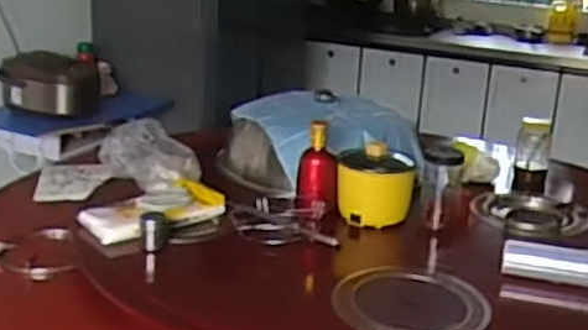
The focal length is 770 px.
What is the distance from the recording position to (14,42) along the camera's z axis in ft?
8.154

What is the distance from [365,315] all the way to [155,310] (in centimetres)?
38.6

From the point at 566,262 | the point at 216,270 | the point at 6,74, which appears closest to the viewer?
the point at 566,262

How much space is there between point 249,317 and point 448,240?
0.449 metres

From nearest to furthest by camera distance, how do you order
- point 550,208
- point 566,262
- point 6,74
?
point 566,262 → point 550,208 → point 6,74

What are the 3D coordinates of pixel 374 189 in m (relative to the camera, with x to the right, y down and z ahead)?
(0.162, 0.050, 1.547)

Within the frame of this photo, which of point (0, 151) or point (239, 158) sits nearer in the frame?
point (239, 158)

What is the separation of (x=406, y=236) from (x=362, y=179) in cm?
14.8

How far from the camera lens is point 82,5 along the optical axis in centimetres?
266.3

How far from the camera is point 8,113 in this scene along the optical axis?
2460 millimetres

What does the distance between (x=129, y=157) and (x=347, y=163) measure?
0.448 metres

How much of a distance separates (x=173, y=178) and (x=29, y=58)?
3.674ft

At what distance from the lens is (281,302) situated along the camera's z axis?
1582 millimetres

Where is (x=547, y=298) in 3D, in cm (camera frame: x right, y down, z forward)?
(43.8, 23.1, 132.8)

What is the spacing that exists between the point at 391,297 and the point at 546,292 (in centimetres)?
27.4

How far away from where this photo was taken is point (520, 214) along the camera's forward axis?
168.4cm

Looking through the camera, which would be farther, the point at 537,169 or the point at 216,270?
the point at 537,169

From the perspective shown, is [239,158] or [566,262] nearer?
[566,262]

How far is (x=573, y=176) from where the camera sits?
2228mm

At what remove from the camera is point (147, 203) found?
148.5 cm

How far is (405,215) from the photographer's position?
155.0 centimetres

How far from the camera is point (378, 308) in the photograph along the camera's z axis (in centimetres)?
129.7

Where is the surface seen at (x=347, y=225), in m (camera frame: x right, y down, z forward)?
(0.108, 0.123, 1.560)
